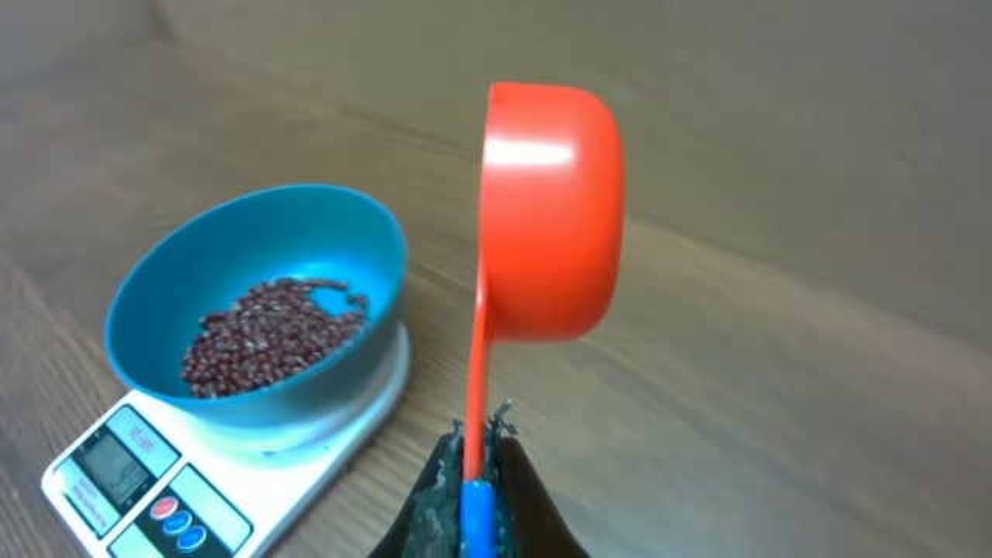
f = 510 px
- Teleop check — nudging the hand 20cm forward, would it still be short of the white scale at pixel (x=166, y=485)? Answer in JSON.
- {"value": false}
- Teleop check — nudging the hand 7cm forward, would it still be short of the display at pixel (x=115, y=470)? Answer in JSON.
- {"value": true}
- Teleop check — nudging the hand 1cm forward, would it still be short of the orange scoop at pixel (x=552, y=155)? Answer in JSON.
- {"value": true}
